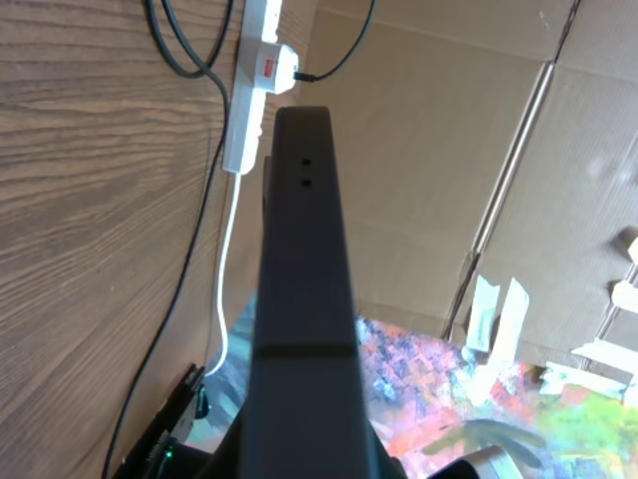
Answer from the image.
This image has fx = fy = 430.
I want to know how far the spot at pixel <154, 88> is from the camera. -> Roughly 31.4 cm from the viewpoint.
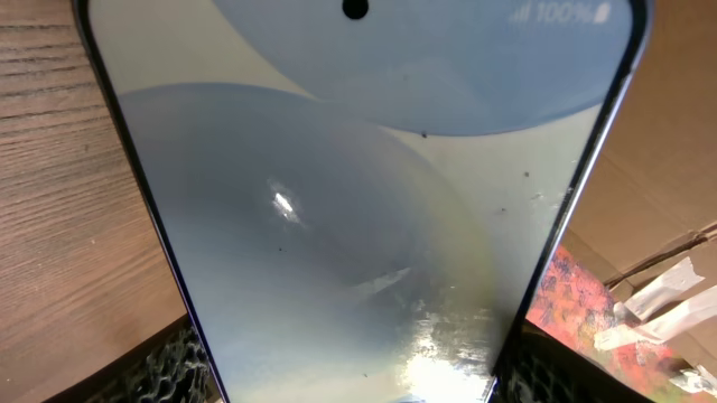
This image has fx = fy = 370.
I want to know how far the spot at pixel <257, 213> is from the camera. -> Roughly 6.8 cm from the viewpoint.
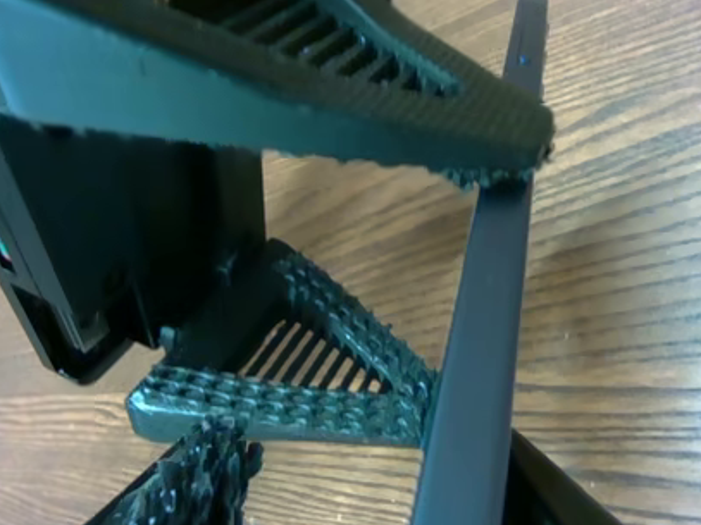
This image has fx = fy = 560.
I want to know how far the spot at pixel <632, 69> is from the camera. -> Roughly 25.1 cm from the viewpoint.
